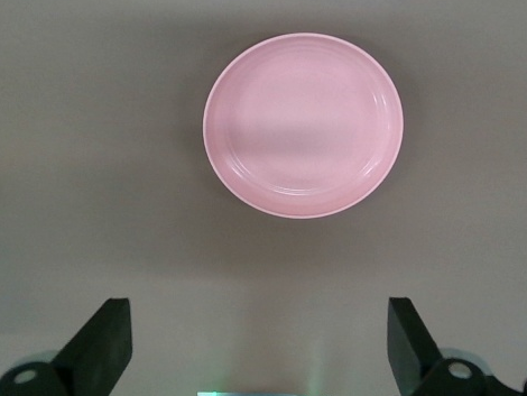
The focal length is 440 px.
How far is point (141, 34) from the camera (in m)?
0.411
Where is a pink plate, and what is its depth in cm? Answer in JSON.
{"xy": [303, 123], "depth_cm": 44.9}
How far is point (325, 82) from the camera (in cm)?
43.1
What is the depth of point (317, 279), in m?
0.535
